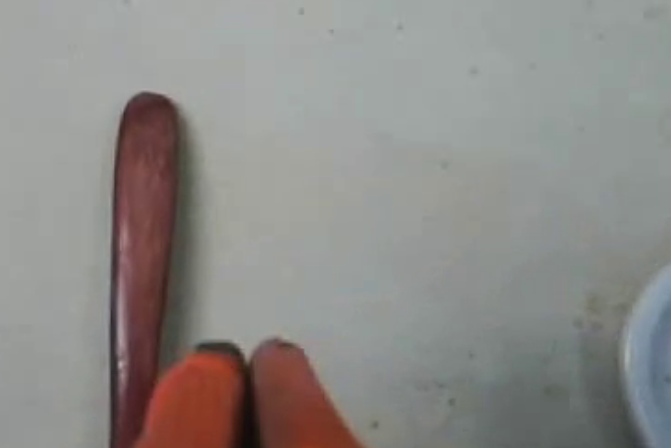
**Question:** Should the end effector go left or right so it's aligned with the handle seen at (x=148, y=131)?
**Answer:** left

**Question:** Along the approach axis only, how far from the fingertips to the handle (cm)? Number only.
**Answer:** 9.7

**Question:** What's the tool-frame vertical offset between the gripper's line and the handle (cm)?
**Answer:** 0.6 up

